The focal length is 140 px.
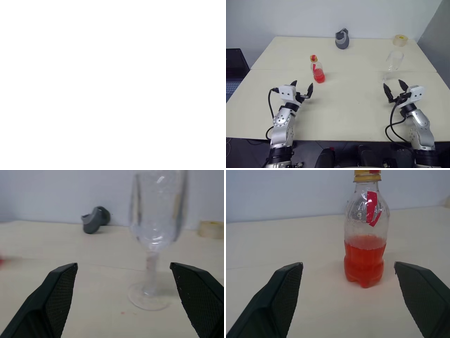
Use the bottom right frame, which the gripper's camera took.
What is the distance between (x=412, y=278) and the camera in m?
0.081

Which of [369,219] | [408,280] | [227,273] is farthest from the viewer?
[227,273]

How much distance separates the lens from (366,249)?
0.188 metres

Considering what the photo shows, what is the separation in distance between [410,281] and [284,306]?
7.2 cm

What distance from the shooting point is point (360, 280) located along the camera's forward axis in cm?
21.5

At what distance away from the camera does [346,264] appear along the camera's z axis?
21.8cm

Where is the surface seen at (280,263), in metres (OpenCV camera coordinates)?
(-0.119, 0.018, 0.285)

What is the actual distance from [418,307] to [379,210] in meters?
0.125

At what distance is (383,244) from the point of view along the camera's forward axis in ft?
0.642

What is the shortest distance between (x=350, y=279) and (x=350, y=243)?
63 mm

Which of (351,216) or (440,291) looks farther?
(351,216)

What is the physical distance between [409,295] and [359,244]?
0.112m

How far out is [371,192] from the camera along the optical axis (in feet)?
0.544

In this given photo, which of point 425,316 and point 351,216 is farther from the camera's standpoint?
point 351,216

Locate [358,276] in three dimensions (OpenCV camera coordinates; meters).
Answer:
(0.031, 0.033, 0.211)

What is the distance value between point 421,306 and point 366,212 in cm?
12.5

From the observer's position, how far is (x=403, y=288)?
3.60 inches

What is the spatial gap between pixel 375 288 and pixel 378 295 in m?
0.015

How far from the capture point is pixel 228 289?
22.3cm

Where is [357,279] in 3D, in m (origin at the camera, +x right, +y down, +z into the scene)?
(0.031, 0.040, 0.220)

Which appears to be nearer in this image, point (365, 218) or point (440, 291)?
point (440, 291)

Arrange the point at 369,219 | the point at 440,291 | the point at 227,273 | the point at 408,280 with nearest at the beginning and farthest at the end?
the point at 440,291 < the point at 408,280 < the point at 369,219 < the point at 227,273

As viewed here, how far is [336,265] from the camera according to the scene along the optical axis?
0.267m
